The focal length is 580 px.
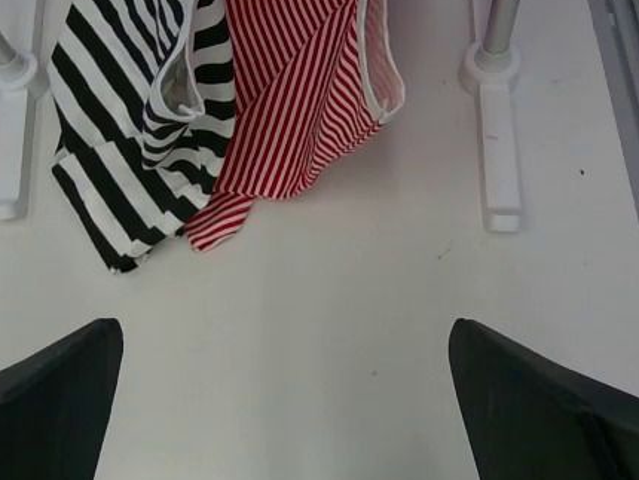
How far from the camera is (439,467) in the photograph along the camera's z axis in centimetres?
46.1

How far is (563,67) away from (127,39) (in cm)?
44.6

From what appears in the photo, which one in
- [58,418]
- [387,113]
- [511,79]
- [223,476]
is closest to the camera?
[58,418]

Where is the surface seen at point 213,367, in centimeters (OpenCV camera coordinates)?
(-9.4, 11.3, 50.5)

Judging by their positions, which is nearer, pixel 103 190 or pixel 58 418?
pixel 58 418

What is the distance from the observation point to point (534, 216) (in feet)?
1.790

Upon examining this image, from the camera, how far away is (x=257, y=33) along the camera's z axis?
647mm

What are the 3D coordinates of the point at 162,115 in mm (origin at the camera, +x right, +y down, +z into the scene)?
(-103, -82, 379)

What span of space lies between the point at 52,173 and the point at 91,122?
0.214ft

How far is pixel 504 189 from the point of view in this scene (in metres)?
0.538

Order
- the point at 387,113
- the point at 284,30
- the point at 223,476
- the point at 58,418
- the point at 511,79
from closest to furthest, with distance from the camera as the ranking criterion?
the point at 58,418, the point at 387,113, the point at 223,476, the point at 511,79, the point at 284,30

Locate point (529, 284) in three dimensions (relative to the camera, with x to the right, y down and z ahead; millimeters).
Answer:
(184, 40, 520)

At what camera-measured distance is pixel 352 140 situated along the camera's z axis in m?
0.421

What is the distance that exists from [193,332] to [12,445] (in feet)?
1.439

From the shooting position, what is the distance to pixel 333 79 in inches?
15.69

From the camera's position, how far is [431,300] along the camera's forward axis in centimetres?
51.9

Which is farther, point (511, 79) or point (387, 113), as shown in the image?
point (511, 79)

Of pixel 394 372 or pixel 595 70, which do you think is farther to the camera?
pixel 595 70

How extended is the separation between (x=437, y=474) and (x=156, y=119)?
13.53 inches

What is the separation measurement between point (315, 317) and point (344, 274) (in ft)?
0.157

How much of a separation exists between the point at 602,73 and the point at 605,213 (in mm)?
160

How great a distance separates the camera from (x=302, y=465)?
467 mm

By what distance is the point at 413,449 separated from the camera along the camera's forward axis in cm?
46.8
